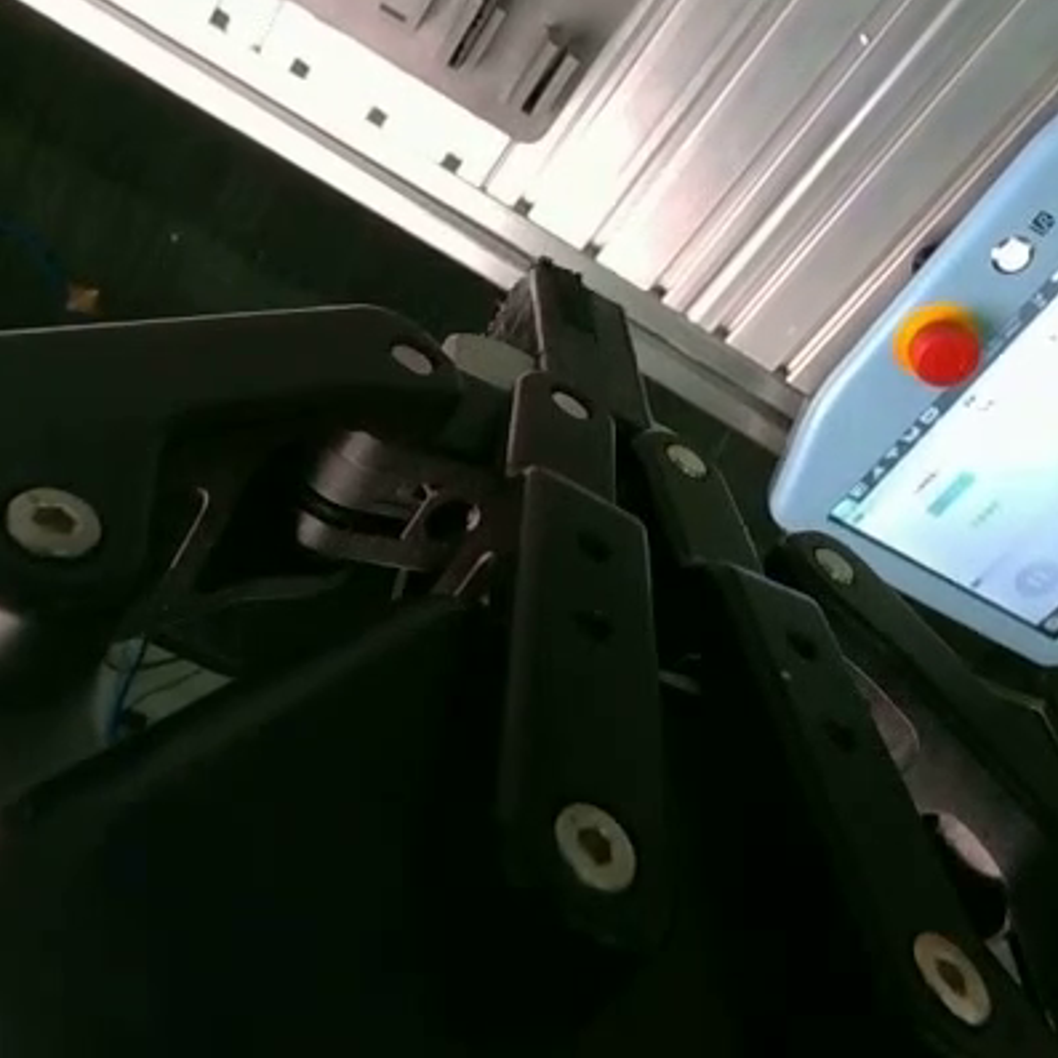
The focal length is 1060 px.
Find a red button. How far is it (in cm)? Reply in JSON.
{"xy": [947, 350], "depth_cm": 46.3}
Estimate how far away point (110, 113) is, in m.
1.33
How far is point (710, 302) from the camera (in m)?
0.52
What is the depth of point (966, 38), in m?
0.45
